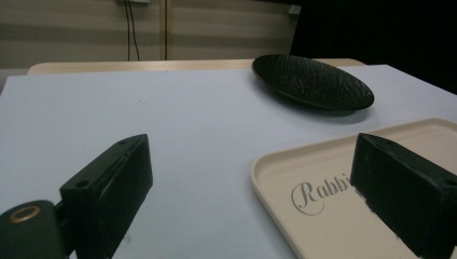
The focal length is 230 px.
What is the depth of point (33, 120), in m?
0.235
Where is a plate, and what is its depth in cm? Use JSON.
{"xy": [312, 81], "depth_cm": 42.3}
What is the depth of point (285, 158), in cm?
23.8
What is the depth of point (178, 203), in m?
0.183
